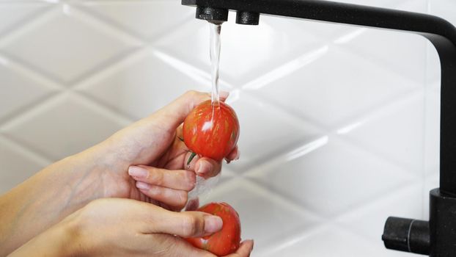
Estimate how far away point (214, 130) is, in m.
0.864
